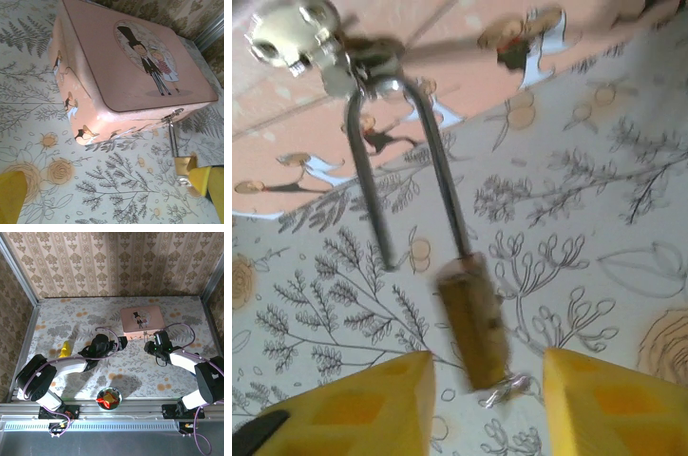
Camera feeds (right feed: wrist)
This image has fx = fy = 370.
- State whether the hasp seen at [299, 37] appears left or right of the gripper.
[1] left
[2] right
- [1] left
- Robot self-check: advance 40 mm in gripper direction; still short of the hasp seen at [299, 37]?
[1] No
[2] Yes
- [1] No
